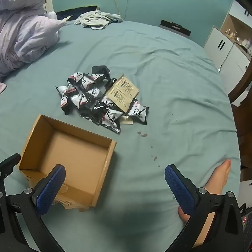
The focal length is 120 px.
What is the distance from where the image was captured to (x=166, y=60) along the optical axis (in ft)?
1.488

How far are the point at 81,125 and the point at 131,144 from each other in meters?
0.136

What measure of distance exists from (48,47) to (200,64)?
801 millimetres

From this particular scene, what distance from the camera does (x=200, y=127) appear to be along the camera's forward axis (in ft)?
1.098

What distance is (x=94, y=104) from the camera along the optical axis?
0.282 m

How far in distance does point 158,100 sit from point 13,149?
1.519 feet

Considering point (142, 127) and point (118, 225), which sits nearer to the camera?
point (118, 225)

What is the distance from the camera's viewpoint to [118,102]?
0.982 feet

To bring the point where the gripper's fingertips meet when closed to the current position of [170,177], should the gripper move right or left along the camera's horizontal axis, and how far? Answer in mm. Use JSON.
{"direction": "right", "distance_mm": 52}

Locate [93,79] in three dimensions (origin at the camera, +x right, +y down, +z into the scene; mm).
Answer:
(-90, -131, 307)

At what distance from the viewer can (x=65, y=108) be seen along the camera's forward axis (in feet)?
0.945

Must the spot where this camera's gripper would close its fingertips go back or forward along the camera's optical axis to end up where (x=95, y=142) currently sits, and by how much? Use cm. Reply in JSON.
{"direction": "forward", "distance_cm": 14.2}

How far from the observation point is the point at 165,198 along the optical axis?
0.246 metres

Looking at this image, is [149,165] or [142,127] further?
[142,127]

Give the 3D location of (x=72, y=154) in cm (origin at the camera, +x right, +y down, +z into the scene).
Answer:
(-12.7, 6.8, 25.9)

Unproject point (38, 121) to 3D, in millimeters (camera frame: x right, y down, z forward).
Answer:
(-180, -12, 200)

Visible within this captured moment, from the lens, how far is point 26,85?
317 mm

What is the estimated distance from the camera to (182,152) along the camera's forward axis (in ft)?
0.972

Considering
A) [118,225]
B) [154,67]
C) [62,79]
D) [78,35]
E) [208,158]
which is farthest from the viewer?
[78,35]

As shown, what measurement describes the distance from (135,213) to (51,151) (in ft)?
0.841

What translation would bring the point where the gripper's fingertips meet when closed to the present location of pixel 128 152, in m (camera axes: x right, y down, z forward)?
(0.016, 0.020, 0.155)

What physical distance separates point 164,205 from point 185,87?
397 mm

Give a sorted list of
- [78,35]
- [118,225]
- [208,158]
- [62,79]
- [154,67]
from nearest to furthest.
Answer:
[118,225], [208,158], [62,79], [154,67], [78,35]

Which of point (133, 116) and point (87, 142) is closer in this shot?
point (87, 142)

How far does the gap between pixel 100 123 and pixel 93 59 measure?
0.274 meters

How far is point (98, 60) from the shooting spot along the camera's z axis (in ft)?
1.298

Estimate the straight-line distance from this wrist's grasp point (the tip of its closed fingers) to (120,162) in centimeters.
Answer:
14.9
